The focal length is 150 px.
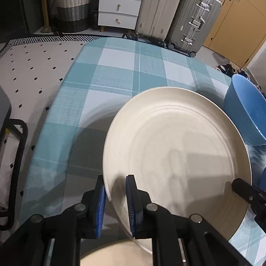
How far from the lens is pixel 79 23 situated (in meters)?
1.02

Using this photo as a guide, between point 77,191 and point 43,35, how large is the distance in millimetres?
1556

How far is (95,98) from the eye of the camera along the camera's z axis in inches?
9.10

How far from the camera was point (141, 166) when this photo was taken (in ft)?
0.46

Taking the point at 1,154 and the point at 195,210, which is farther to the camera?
the point at 1,154

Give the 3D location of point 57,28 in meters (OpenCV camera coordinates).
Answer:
(-0.712, -1.074, 1.035)

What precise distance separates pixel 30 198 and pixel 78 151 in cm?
9.6

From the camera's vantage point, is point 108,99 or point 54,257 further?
point 108,99

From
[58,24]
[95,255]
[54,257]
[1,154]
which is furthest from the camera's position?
[58,24]

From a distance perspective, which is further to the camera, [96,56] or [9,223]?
[9,223]

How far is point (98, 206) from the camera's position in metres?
0.07

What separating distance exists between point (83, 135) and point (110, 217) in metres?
0.12

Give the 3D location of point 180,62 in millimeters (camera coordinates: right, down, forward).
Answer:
(130, -189, 343)

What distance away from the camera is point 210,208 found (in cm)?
13.7

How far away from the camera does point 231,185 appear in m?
0.15

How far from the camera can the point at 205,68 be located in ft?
1.20

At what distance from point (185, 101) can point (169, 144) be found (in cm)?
6.6

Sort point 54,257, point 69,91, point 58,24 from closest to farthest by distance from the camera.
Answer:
point 54,257, point 69,91, point 58,24

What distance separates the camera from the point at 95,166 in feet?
0.60

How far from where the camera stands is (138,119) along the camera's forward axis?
6.16 inches

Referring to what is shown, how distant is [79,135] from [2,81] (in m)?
1.07

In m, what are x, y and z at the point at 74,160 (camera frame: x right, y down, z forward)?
(-0.078, 0.037, 0.180)

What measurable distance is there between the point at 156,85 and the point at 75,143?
187mm
